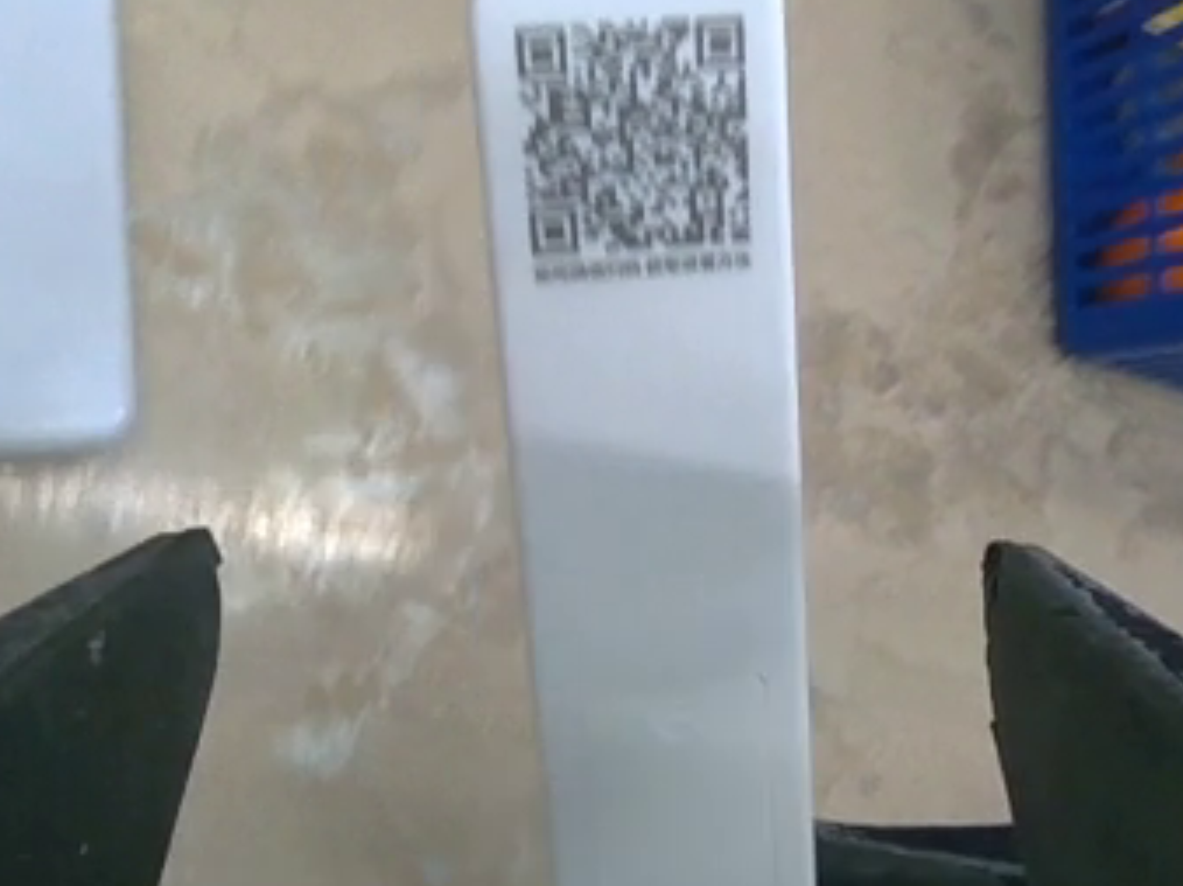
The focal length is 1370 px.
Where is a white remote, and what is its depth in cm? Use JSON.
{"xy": [628, 68], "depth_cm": 15.0}
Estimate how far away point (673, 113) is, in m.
0.151
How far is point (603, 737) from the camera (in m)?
0.171
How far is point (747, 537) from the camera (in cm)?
16.5
